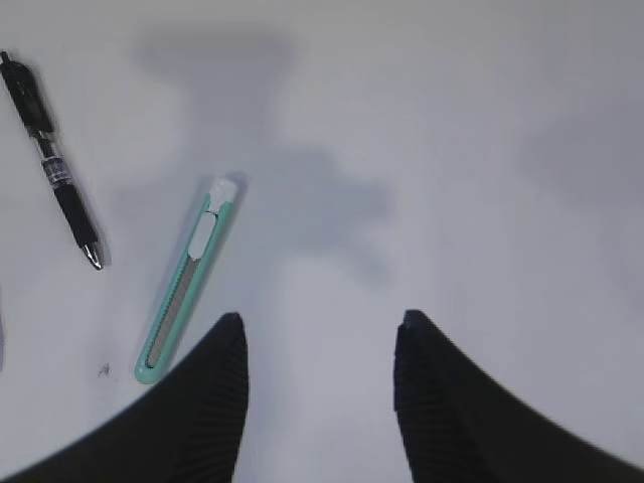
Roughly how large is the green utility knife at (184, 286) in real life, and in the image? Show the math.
Real size ≈ 12.8 cm
Opposite edges: (145, 382), (229, 180)
Size in the image = √((229 - 145)² + (382 - 180)²) = 219 px
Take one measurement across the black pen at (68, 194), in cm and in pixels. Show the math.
Real size ≈ 13.8 cm
Opposite edges: (11, 61), (100, 269)
Size in the image = √((100 - 11)² + (269 - 61)²) = 226 px
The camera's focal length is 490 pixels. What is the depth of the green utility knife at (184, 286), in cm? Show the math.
Depth = focal length × real size / size in the image = 490 × 12.8 / 219 = 28.6 cm
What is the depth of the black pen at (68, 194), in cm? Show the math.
Depth = focal length × real size / size in the image = 490 × 13.8 / 226 = 29.9 cm
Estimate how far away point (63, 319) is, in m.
0.299
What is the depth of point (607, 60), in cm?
31.1
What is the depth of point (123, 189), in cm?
30.5
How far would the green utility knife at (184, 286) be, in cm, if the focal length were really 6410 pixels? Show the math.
Depth = focal length × real size / size in the image = 6410 × 12.8 / 219 = 374.6 cm
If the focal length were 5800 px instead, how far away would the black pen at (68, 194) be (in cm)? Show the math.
Depth = focal length × real size / size in the image = 5800 × 13.8 / 226 = 354.2 cm
